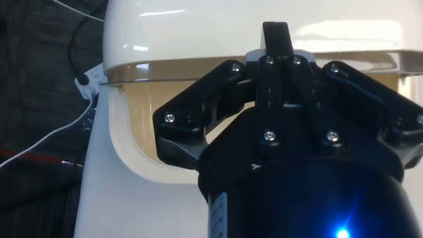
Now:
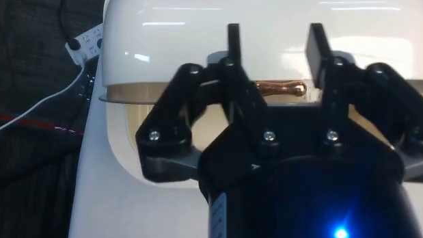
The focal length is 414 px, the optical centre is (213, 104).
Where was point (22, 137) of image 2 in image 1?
[30, 173]
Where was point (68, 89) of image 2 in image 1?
[77, 124]
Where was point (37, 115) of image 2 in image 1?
[45, 150]
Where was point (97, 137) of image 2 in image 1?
[101, 150]
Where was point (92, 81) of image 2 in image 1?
hidden
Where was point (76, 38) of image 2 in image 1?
[85, 73]
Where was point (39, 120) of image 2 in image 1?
[48, 155]
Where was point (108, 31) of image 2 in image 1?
[109, 22]
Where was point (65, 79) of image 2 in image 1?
[74, 114]
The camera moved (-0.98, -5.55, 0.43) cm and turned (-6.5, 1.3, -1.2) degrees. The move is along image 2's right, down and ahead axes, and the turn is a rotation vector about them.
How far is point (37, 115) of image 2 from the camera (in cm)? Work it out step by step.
In image 1: (45, 150)
Lens distortion: small
Without the rotation = (45, 150) rotated by (6.5, -1.3, 1.2) degrees = (35, 99)
Disparity in y = 99 − 115 = -16 px
Pixels from centre = 99 − 104 = -5 px
Depth = (focal length × move down − pixels from centre × move ahead) ÷ disparity = (414 × (-5.55) − (-5) × 0.43) ÷ (-16) = (-2297.7 − (-2.15)) ÷ (-16) = -2295.55 ÷ (-16) = 143.5 cm
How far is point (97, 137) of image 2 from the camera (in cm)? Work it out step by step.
In image 1: (101, 150)
Lens distortion: small
Without the rotation = (101, 150) rotated by (6.5, -1.3, 1.2) degrees = (91, 101)
Disparity in y = 101 − 137 = -36 px
Pixels from centre = 101 − 104 = -3 px
Depth = (focal length × move down − pixels from centre × move ahead) ÷ disparity = (414 × (-5.55) − (-3) × 0.43) ÷ (-36) = (-2297.7 − (-1.29)) ÷ (-36) = -2296.41 ÷ (-36) = 63.8 cm
